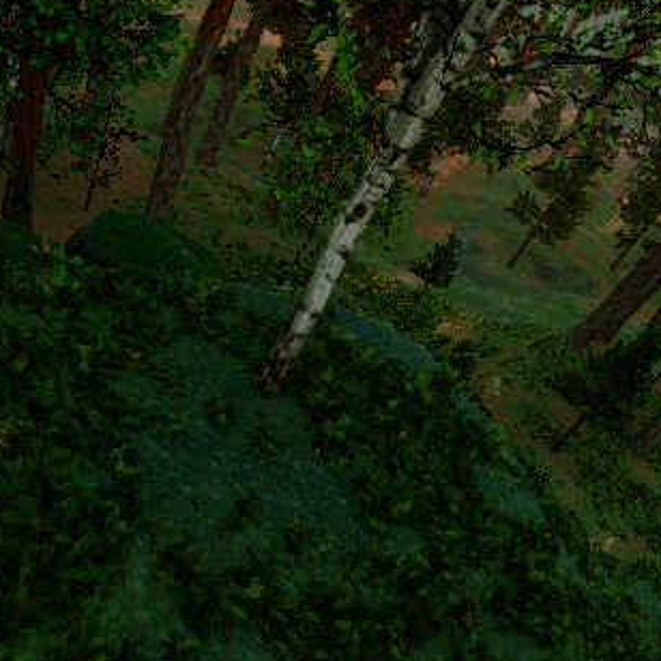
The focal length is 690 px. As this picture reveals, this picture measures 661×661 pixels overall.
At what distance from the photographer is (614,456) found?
1189 inches

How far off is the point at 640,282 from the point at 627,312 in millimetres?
4082

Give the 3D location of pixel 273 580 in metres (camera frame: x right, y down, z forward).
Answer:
(-0.77, 3.27, 8.67)

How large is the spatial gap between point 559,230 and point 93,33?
36.9m

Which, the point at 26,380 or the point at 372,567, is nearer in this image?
the point at 26,380

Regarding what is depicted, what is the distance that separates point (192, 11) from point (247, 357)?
214ft

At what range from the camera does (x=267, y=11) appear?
35391mm

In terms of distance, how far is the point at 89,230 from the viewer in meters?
15.3

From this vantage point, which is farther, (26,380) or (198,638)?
(26,380)

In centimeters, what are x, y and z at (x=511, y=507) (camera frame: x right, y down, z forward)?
(324, 331, 1296)

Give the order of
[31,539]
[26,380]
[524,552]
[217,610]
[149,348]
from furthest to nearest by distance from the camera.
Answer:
1. [524,552]
2. [149,348]
3. [26,380]
4. [217,610]
5. [31,539]

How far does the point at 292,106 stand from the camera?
42.9 m

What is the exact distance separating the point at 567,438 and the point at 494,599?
18483mm

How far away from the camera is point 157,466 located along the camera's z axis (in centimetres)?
886

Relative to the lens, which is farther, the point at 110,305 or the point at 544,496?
the point at 544,496

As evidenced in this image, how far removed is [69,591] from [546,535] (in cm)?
923

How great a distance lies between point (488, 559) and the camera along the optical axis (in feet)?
37.2

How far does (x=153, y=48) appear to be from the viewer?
10.4 m

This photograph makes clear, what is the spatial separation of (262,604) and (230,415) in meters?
2.93

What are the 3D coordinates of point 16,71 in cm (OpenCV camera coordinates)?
(-526, -425, 1113)

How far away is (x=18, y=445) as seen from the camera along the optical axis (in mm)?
8050

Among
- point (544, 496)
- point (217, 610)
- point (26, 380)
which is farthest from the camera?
point (544, 496)

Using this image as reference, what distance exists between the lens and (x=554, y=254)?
49.9 m
